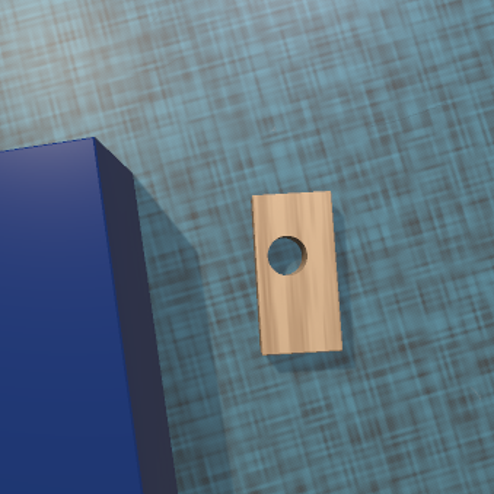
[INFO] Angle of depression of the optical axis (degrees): 87
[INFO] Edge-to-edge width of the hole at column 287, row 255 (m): 0.022
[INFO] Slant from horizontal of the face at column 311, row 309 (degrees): 0
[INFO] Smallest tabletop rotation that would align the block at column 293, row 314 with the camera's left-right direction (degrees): 87
